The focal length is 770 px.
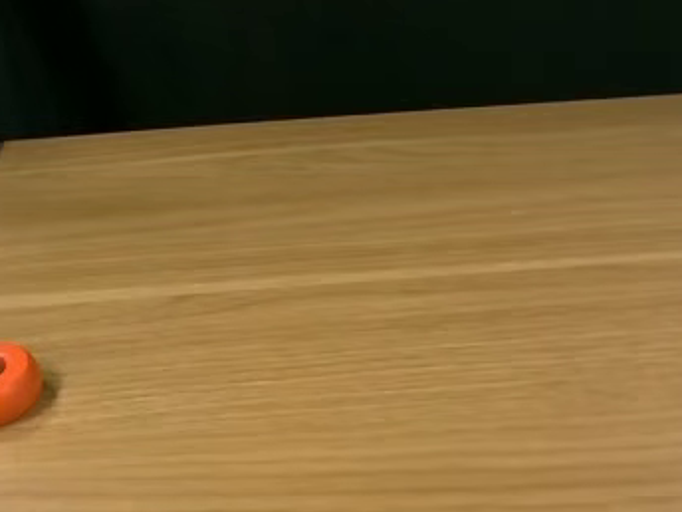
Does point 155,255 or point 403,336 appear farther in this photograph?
point 155,255

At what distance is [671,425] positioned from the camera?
326 mm

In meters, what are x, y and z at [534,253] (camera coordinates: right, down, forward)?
(0.105, 0.000, 0.443)

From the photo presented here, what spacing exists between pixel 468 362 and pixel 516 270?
87 mm

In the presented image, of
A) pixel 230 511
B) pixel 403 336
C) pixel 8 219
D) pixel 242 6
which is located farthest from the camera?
pixel 242 6

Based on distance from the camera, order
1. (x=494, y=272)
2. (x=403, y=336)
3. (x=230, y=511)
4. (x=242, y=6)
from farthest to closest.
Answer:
1. (x=242, y=6)
2. (x=494, y=272)
3. (x=403, y=336)
4. (x=230, y=511)

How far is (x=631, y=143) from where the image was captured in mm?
569

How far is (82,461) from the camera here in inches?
11.86

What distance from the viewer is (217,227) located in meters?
0.471

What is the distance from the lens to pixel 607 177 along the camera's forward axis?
0.523 metres

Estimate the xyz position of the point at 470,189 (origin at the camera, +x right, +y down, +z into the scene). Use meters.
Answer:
(0.081, -0.041, 0.509)

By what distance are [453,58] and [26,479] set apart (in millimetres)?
541

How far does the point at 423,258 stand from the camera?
43.9 cm

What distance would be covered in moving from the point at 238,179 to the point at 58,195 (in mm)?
123

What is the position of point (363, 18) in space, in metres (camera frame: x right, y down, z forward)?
(0.017, -0.201, 0.690)

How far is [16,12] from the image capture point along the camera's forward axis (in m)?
0.667

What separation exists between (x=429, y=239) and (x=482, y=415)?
0.490 feet

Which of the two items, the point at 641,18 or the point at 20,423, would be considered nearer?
the point at 20,423

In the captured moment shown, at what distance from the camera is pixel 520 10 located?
69.6 centimetres

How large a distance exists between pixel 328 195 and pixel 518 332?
17.5cm

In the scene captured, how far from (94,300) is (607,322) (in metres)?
0.261

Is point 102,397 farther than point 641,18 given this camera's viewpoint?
No

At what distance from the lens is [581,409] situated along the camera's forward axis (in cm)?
33.3
